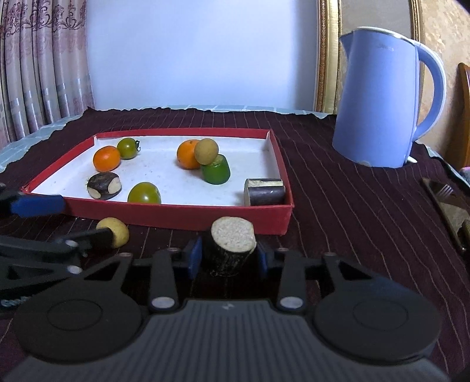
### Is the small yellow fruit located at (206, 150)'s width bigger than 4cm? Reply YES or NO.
NO

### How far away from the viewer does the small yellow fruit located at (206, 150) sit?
23.3cm

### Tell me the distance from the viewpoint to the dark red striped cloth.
19.8cm

